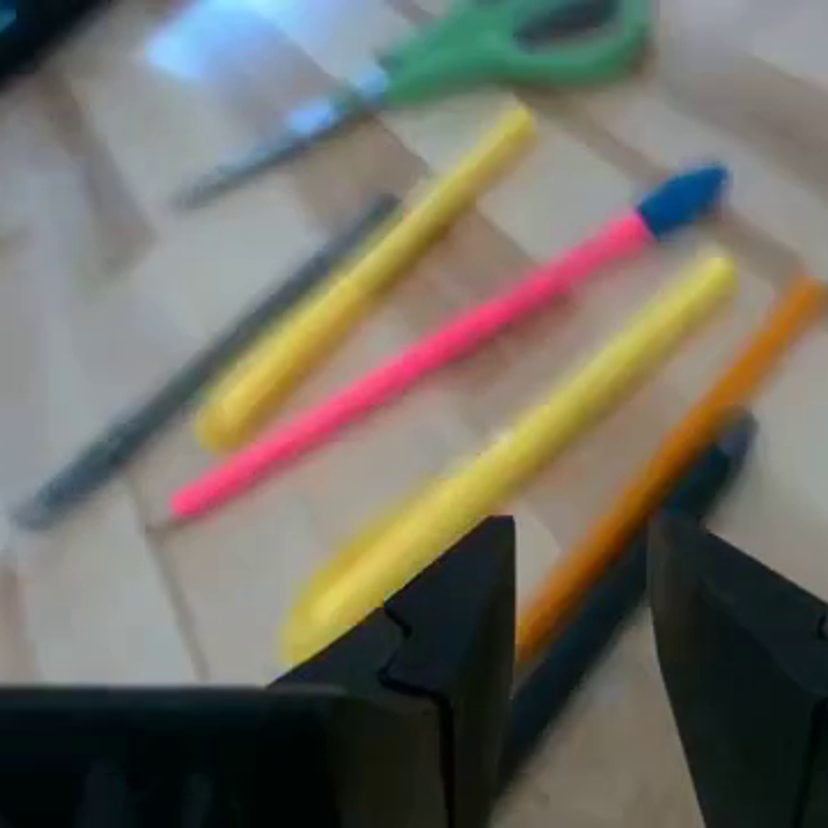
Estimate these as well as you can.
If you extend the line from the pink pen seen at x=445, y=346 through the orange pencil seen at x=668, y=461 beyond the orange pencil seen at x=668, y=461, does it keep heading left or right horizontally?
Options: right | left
right
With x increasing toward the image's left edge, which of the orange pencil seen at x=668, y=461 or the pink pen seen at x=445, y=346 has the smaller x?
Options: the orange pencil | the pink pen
the orange pencil
